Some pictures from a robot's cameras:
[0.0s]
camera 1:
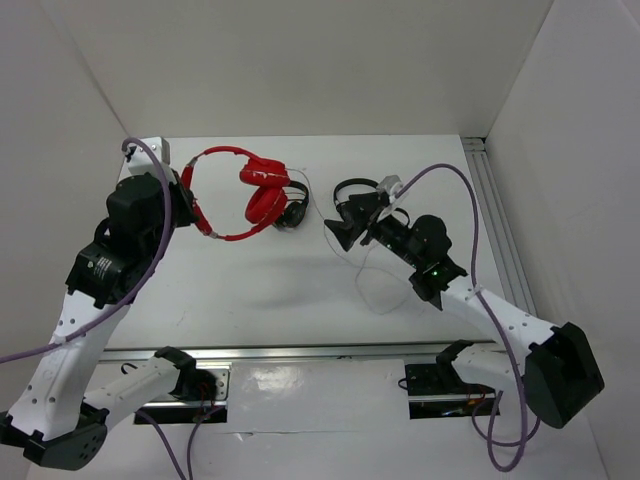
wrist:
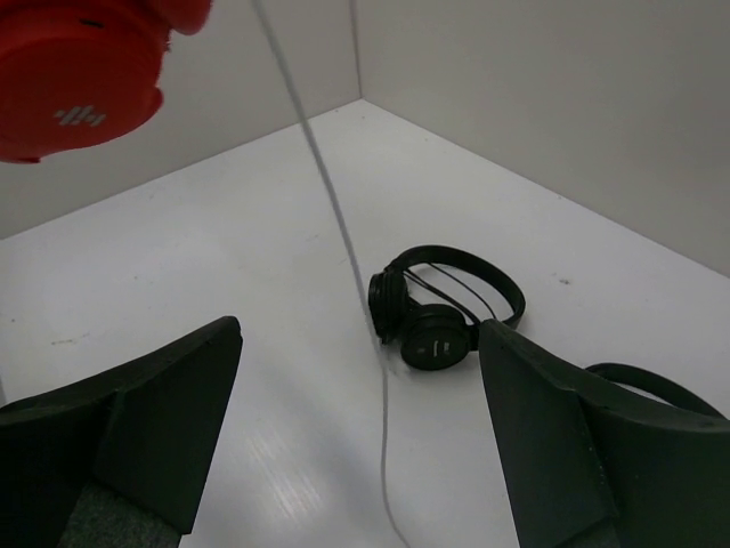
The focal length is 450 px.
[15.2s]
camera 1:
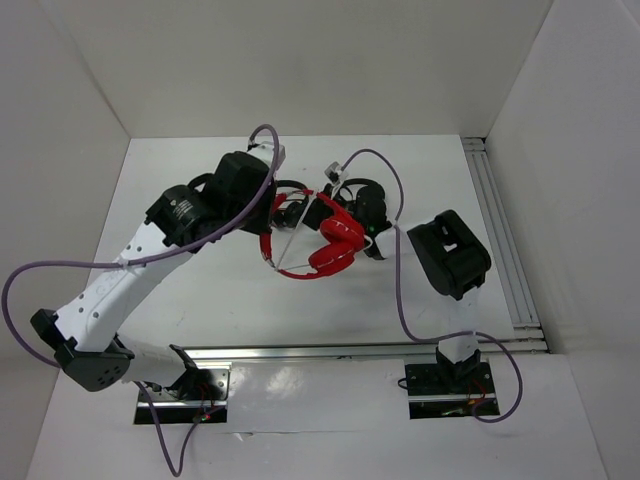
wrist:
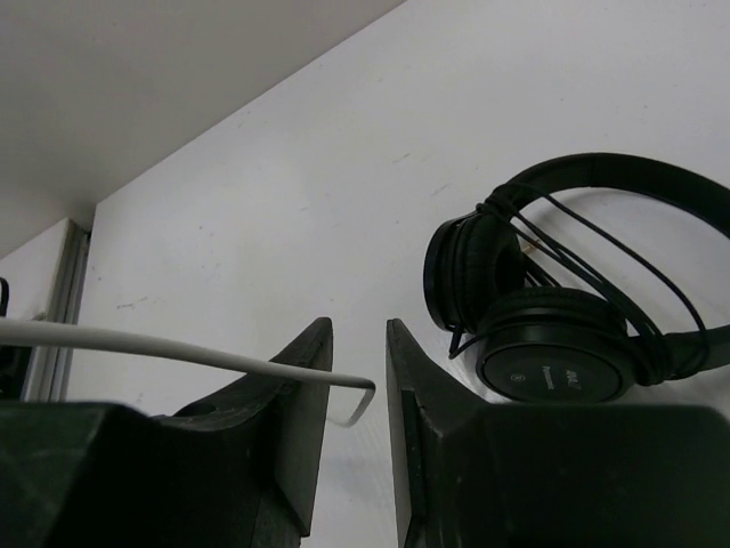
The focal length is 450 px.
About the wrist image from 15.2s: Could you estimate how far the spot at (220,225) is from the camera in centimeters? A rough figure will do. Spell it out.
Forty-six centimetres
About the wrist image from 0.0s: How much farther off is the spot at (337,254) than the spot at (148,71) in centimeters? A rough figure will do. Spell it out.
Forty-one centimetres
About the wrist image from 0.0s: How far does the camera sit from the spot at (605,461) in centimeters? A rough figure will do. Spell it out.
Seven centimetres
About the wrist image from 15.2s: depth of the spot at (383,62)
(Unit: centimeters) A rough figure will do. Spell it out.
Fifty-three centimetres
